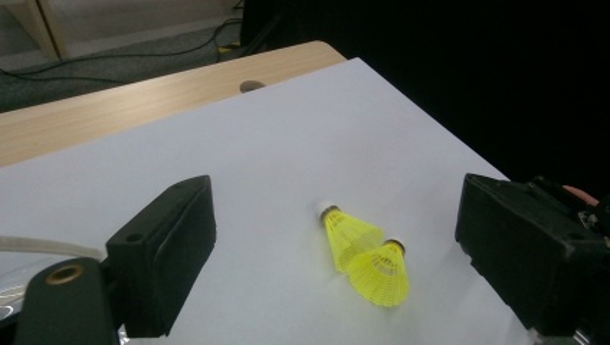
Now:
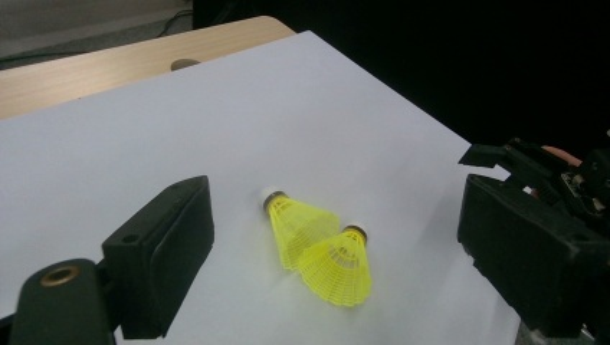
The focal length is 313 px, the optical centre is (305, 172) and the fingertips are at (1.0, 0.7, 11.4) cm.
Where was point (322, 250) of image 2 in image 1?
[367, 258]
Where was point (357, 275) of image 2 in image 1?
[395, 281]
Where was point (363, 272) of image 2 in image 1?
[400, 279]
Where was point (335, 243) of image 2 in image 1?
[378, 253]
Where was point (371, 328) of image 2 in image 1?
[405, 326]
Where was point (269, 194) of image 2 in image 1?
[326, 208]
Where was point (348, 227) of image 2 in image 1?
[389, 241]
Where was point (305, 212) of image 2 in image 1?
[357, 225]
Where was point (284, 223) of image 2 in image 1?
[339, 233]
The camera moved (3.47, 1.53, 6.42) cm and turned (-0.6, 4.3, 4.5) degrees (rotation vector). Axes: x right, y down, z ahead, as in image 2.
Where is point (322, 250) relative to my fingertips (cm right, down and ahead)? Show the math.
Same point in image 1: (367, 258)
Lens distortion: small
Without the rotation = (367, 258) rotated by (0.6, -4.3, -4.5) degrees = (349, 249)
Shift in x = 349 − 322 = 27 px
Pixels from centre = 349 − 305 = 44 px
Depth = (focal length × move right − pixels from centre × move ahead) / shift = (313 × 3.47 − 44 × 6.42) / 27 = (1086.11 − 282.48) / 27 = 803.63 / 27 = 29.8 cm
Right of the camera = (x − centre x) × depth / focal length = (322 − 305) × 29.8 / 313 = 1.6 cm
Down from the camera = (y − centre y) × depth / focal length = (250 − 172) × 29.8 / 313 = 7.4 cm
From the fingertips = (right, down, depth) − fingertips = (1.6, 7.4, 29.8) − (1.0, 0.7, 11.4) = (0.6, 6.7, 18.4) cm
Between the fingers? no
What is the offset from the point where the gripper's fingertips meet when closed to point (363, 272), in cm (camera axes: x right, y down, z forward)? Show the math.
Same point in image 1: (400, 279)
Lens distortion: small, but there's too little parallax to triangulate reliably
Depth ≈ 27.1 cm
Right of the camera = (x − centre x) × depth / focal length = (363 − 305) × 27.1 / 313 = 5.0 cm
Down from the camera = (y − centre y) × depth / focal length = (272 − 172) × 27.1 / 313 = 8.7 cm
From the fingertips = (right, down, depth) − fingertips = (5.0, 8.7, 27.1) − (1.0, 0.7, 11.4) = (4.0, 8.0, 15.7) cm
Between the fingers? no
